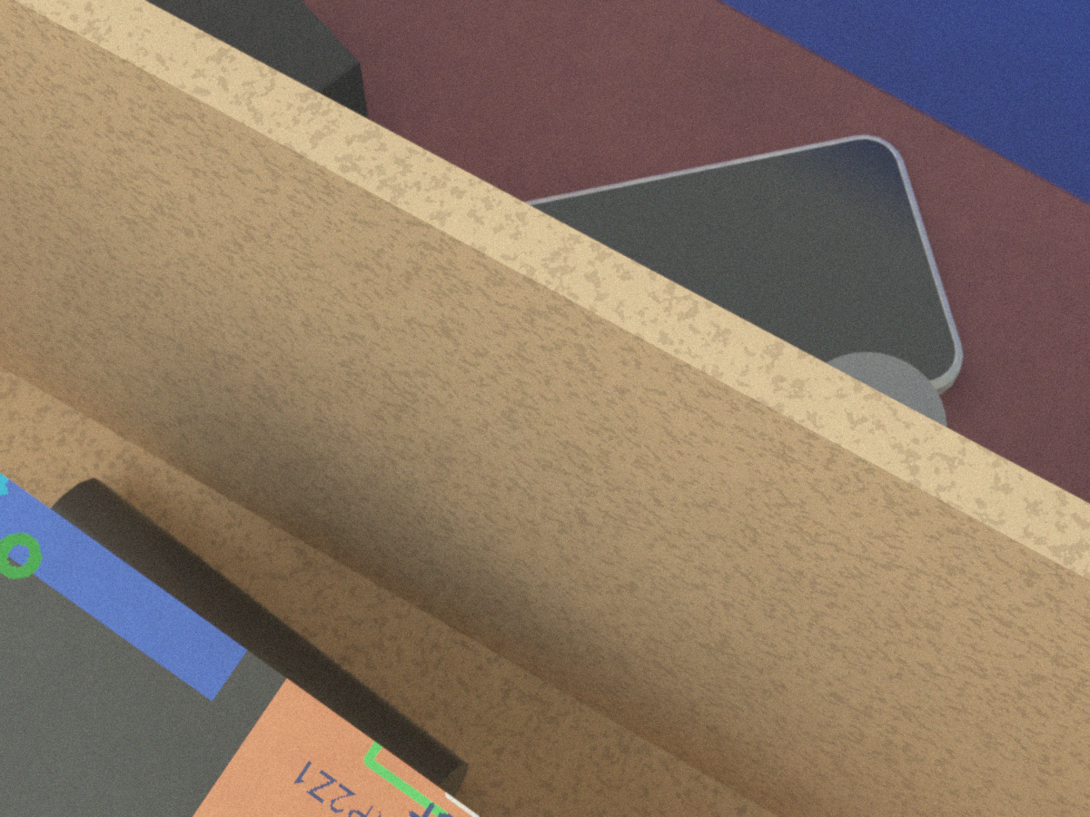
Verify: the point at (592,758) has smaller depth from the camera than the point at (469,199). Write 1 for yes and 0 for no.
=> 0
Range to the point at (74,541), in centimeters? Just the number.
=> 39.7
Please compare the point at (16,455) and the point at (123,60) and say which is nearer to the camera.
=> point at (123,60)
Kindly provide the distance between the point at (174,400) and the point at (16,455). [centimeters] Just the number.
=> 7.2
Please report the distance between the lens and the point at (846,448). [centimeters] Just the number.
=> 34.5
